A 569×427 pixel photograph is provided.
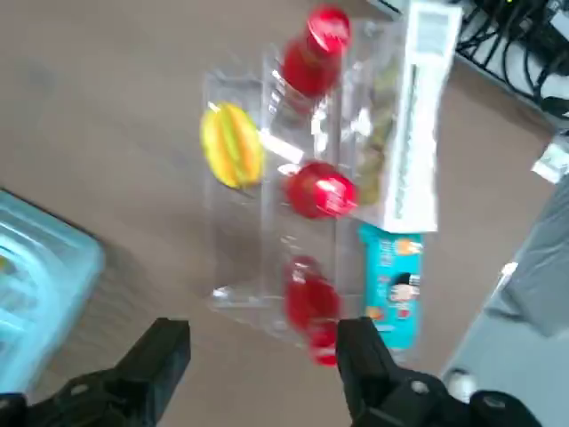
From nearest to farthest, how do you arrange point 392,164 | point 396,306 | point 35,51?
point 392,164, point 396,306, point 35,51

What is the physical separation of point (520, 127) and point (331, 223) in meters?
0.30

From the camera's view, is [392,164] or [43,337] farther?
[43,337]

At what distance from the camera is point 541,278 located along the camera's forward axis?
0.85 meters

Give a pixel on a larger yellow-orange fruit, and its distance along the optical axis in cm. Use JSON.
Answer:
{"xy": [231, 142], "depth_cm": 39.7}

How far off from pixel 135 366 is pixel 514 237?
1.827ft

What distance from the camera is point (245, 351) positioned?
0.50 m

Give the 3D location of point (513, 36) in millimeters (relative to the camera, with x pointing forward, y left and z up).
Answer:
(454, -301, 240)

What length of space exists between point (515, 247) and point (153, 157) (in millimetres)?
537

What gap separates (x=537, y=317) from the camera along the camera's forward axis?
859 mm

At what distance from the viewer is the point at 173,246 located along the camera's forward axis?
474 mm

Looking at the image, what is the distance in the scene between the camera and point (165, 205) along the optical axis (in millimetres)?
467

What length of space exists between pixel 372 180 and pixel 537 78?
370 mm

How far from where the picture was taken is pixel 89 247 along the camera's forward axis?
1.433 feet

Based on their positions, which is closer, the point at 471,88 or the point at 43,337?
the point at 43,337

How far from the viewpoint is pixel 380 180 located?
0.25m

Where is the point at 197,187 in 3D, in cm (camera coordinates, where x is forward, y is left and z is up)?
(46.7, 12.1, 4.1)

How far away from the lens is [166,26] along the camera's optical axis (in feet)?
1.45
